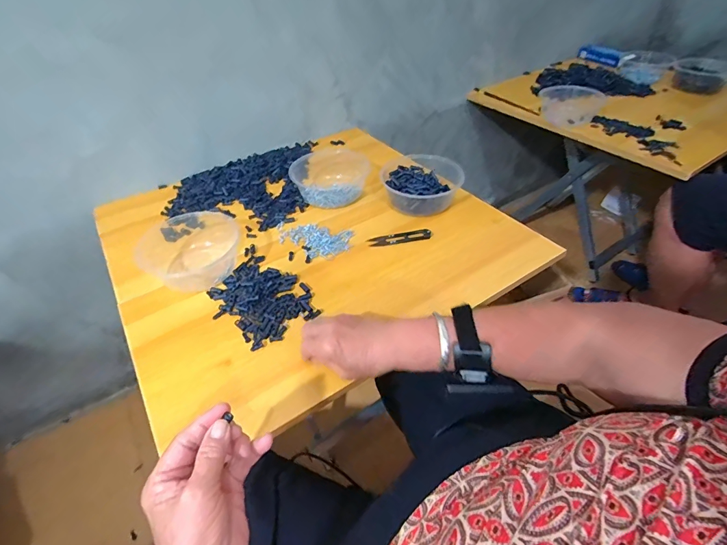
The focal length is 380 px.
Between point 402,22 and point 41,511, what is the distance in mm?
1268

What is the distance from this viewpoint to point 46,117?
629mm

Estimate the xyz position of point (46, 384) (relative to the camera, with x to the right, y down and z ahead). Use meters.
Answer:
(-0.680, 0.240, 0.824)

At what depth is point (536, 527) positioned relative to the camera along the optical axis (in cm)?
20.1

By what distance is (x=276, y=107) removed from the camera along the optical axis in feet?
2.622

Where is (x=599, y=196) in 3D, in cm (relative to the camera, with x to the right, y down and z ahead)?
(75.3, -24.4, 122.9)

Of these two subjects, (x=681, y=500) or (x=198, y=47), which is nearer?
(x=681, y=500)

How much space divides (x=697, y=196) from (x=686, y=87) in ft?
1.180

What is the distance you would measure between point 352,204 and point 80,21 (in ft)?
1.582

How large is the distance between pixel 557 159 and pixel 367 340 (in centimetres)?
116.0

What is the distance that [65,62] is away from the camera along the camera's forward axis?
58.6 cm

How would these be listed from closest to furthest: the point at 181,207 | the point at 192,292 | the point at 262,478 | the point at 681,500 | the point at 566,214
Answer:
the point at 681,500
the point at 262,478
the point at 192,292
the point at 181,207
the point at 566,214

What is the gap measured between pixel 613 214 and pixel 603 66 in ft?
1.508

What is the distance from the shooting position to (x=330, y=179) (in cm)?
70.9

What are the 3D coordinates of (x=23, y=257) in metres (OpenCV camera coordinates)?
(-0.641, -0.028, 0.725)

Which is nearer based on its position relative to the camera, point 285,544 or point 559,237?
point 285,544

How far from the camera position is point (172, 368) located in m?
0.454

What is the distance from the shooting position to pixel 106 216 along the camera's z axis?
0.656 meters

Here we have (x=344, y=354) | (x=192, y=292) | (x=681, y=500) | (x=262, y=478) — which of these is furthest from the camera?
(x=192, y=292)

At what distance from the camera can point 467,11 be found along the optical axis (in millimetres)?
882

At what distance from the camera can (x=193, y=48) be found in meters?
0.669

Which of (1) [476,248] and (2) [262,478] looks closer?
(2) [262,478]

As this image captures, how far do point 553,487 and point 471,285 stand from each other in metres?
0.339
